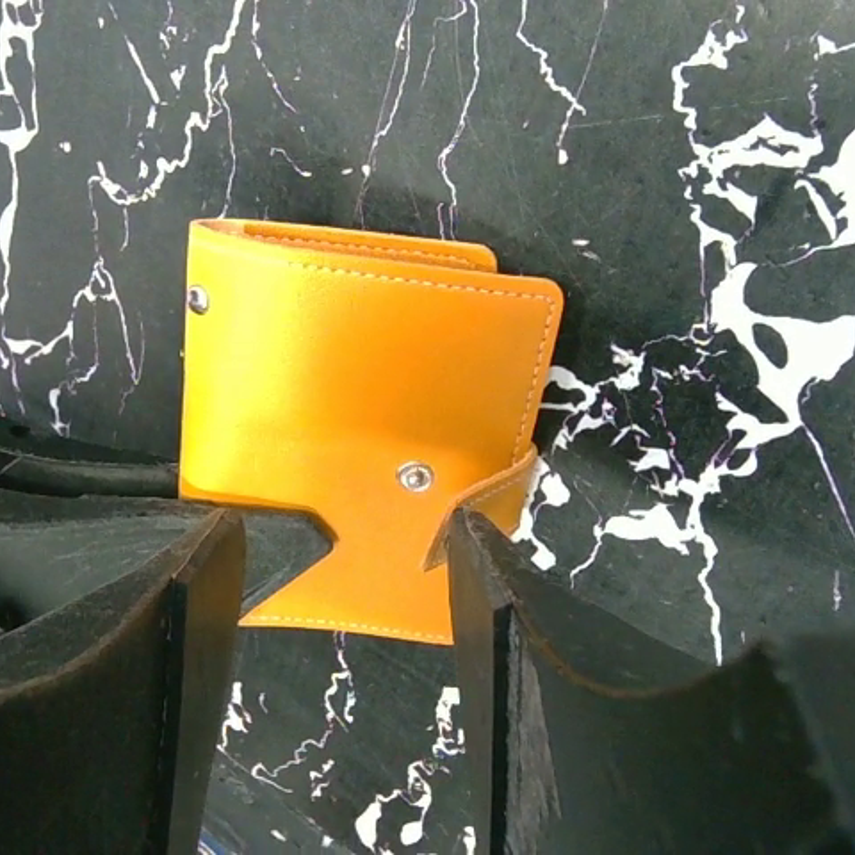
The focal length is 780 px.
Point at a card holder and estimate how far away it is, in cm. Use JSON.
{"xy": [357, 392], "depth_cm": 17.3}
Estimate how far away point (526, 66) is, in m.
0.155
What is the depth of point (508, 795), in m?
0.083
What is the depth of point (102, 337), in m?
0.255
